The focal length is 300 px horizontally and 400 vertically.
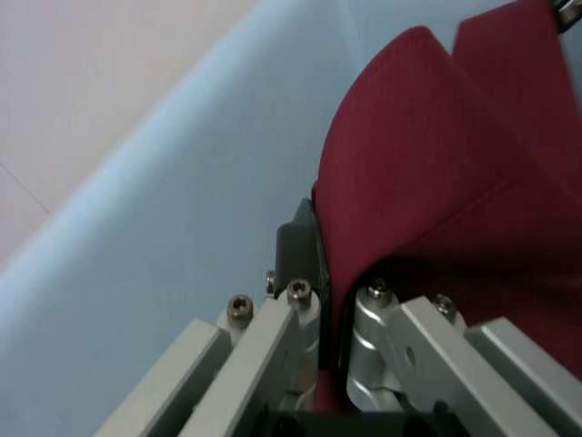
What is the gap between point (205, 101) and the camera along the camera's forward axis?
46.2 cm

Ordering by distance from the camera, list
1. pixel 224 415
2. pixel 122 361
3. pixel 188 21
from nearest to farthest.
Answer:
pixel 224 415 < pixel 122 361 < pixel 188 21

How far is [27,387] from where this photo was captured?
33.8cm

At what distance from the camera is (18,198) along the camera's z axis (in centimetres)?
41.2

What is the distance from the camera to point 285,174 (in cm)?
53.6

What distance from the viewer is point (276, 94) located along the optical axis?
516 millimetres

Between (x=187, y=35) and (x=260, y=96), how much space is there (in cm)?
18.0

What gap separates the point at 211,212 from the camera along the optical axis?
458 mm

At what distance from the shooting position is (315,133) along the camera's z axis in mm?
573

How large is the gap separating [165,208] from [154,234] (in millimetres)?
31

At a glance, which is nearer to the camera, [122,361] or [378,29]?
[122,361]

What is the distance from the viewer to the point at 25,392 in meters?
0.336

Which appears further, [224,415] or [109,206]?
[109,206]

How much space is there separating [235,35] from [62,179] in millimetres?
327

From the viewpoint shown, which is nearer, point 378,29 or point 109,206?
point 109,206

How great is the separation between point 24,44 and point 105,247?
240 mm

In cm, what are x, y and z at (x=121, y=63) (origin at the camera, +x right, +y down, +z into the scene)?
(-27.4, -19.5, 48.0)

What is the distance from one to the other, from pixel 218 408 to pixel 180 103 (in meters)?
0.465

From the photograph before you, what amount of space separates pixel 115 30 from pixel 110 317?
0.338m

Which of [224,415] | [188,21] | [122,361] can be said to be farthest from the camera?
[188,21]

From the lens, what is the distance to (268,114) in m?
0.509

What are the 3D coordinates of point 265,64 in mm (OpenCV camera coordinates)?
(-40, -202, 504)

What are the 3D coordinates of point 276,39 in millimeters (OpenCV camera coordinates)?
(-21, -240, 517)
